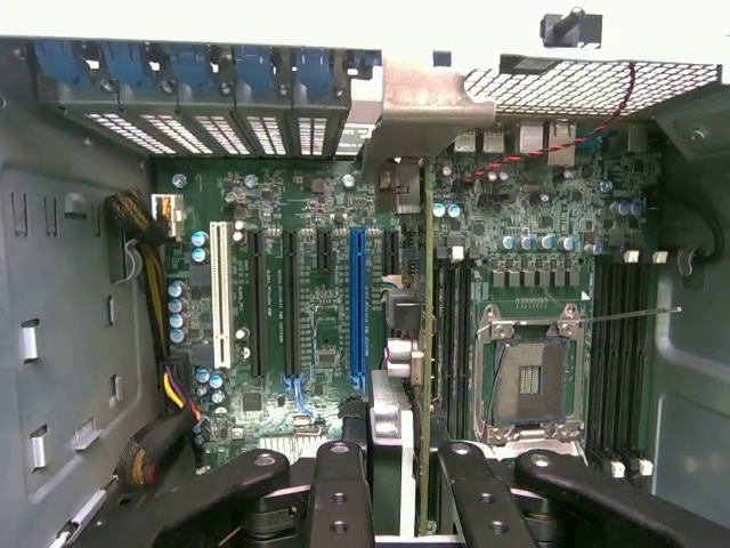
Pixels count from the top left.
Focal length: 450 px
From this vantage point, how far off is the gpu at (399,424) in centimetres? Tell me briefly.
Answer: Depth: 12.4 centimetres.
camera to the motherboard at (321,206) distance pls
Measure in centimetres. Tell me briefly.
Answer: Around 27.5 centimetres.
Please tell me whether the computer case at (67,343) or point (258,273) is farther from the camera. Answer in a sentence.
Answer: The more distant is point (258,273).
Estimate how far from the lens point (424,391) is. Measure in centimetres. Tell me briefly.
Answer: Roughly 12.4 centimetres.
Estimate the true distance between the computer case at (67,343) and the motherboard at (321,206). Measure in centimetres. Tell me briefly.
Answer: Roughly 15.2 centimetres.
